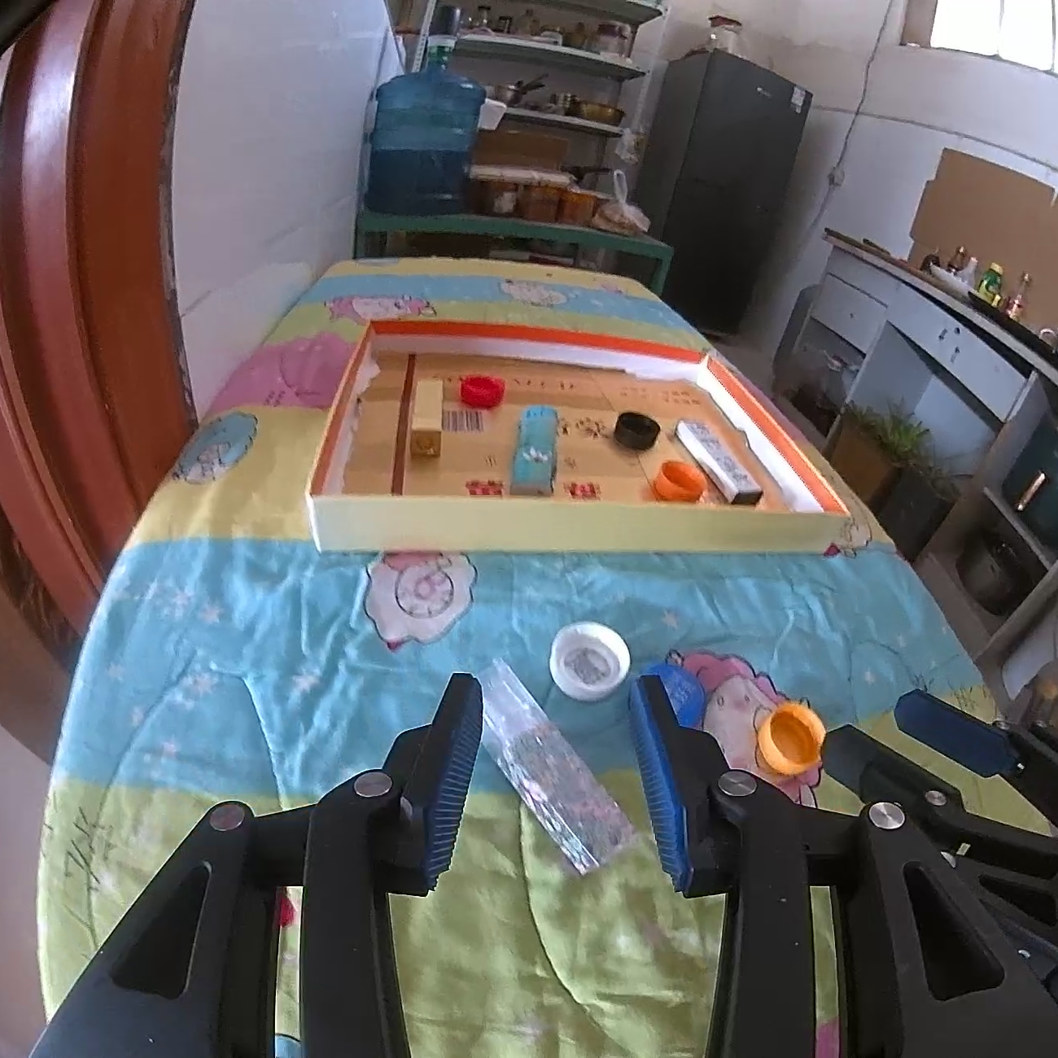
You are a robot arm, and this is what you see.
Input: If you cut out the wooden block at (x=427, y=419) and the white cap at (x=588, y=660) and pasted them in a row reversing their left-to-right order, which would be leftmost, the wooden block at (x=427, y=419) or the white cap at (x=588, y=660)? Answer in JSON.
Output: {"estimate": "the white cap"}
Input: Cropping slivers off the image's lower edge, which object is lost sooner, the wooden block at (x=427, y=419) or the white cap at (x=588, y=660)? Answer in JSON.
Output: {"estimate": "the white cap"}
Input: When a scanner sweeps this picture from top to bottom, does it reach the wooden block at (x=427, y=419) later than the white cap at (x=588, y=660)? Answer in JSON.
Output: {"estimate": "no"}
Input: With the photo rotated by one half turn, is the white cap at (x=588, y=660) to the right or left of the wooden block at (x=427, y=419)? Answer in JSON.
Output: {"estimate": "left"}
